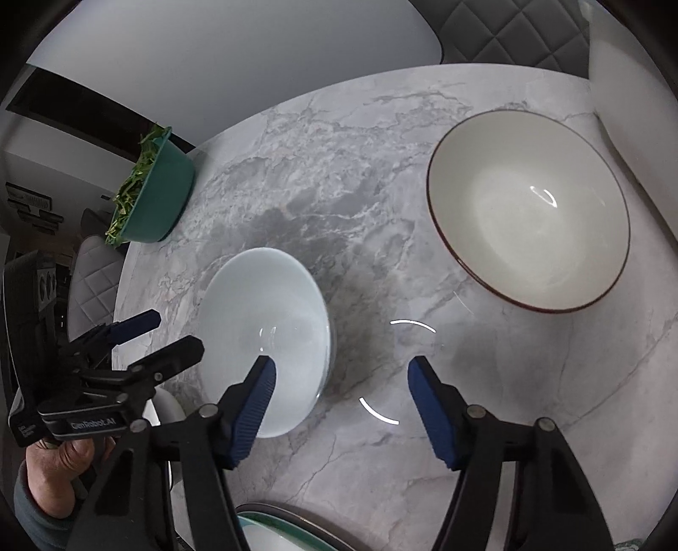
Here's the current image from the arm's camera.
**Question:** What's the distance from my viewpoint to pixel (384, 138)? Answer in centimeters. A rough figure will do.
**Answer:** 21

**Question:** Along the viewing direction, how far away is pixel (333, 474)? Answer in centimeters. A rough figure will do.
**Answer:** 18

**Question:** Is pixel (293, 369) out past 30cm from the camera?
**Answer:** no

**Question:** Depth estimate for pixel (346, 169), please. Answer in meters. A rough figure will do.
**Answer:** 0.22

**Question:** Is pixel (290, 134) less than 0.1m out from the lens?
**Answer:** no

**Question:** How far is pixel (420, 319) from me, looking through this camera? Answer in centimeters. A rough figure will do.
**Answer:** 17

